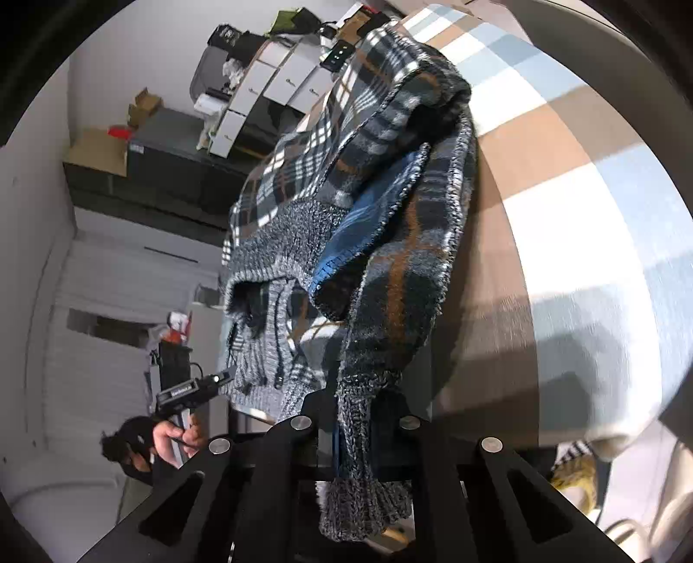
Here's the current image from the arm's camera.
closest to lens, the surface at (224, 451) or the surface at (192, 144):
The surface at (224, 451)
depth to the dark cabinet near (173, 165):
1386 millimetres
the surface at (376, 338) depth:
98 millimetres
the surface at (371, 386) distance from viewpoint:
92 millimetres
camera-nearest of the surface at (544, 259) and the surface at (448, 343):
The surface at (544, 259)
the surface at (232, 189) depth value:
1765 millimetres
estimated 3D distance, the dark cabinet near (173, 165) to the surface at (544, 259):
2109 millimetres
